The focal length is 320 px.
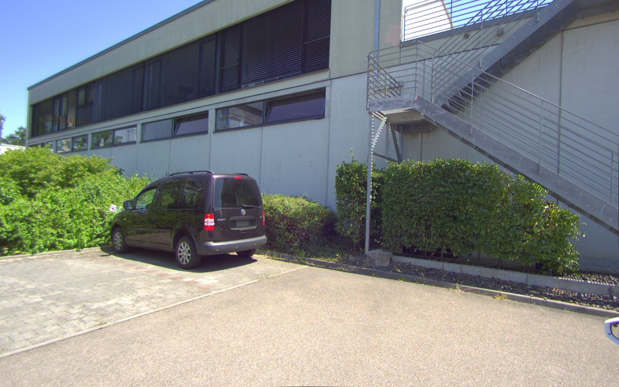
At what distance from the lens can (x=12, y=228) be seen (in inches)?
266

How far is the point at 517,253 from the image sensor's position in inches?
209

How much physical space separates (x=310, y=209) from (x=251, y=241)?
6.16 feet

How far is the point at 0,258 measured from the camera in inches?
250

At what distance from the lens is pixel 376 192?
7.62 meters

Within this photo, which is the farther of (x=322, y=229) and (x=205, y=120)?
(x=205, y=120)

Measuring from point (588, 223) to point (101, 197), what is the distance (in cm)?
1155

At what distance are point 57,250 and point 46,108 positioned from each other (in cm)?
2243

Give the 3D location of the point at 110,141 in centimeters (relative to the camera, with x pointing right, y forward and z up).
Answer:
(-1137, 1793, 297)

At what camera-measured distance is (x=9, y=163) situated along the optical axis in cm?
1671

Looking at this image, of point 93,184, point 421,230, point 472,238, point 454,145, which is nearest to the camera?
point 472,238

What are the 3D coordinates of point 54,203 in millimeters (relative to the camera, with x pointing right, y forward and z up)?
(-6234, 7691, -188)

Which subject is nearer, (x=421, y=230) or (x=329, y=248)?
(x=421, y=230)

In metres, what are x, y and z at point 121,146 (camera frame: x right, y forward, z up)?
(-10.25, 17.12, 2.54)

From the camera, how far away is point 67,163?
1353cm

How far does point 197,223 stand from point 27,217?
4.50 meters

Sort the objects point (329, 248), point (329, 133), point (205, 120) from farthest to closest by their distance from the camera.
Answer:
point (205, 120) → point (329, 133) → point (329, 248)

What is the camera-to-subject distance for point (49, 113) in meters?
23.3

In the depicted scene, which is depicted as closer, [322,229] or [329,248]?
[329,248]

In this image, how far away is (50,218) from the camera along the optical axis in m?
7.65

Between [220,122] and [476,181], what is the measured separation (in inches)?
423

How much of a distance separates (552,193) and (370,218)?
337 centimetres

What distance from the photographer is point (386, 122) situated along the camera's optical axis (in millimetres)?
7767
